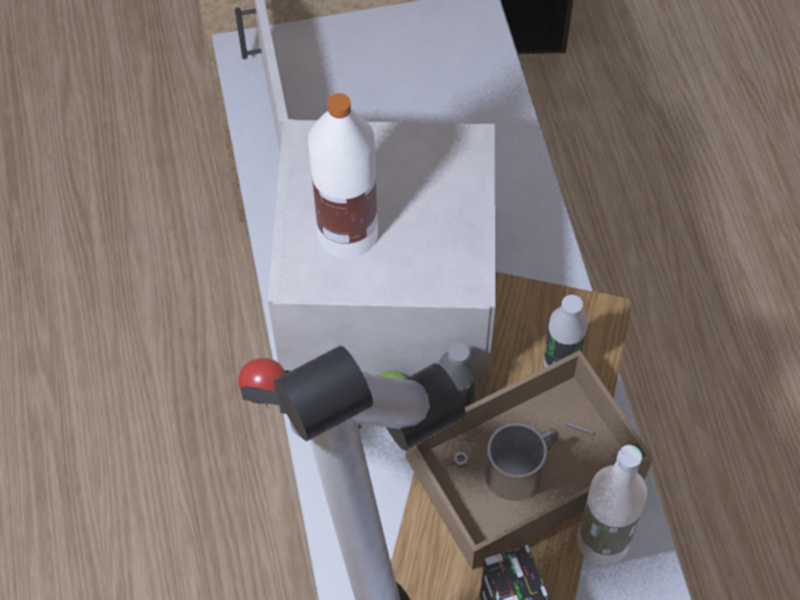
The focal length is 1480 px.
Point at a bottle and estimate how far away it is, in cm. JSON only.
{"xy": [613, 509], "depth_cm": 197.9}
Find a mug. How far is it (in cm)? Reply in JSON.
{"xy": [517, 460], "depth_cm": 222.2}
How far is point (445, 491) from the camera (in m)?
2.202
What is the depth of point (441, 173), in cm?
221.8
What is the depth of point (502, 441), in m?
2.197
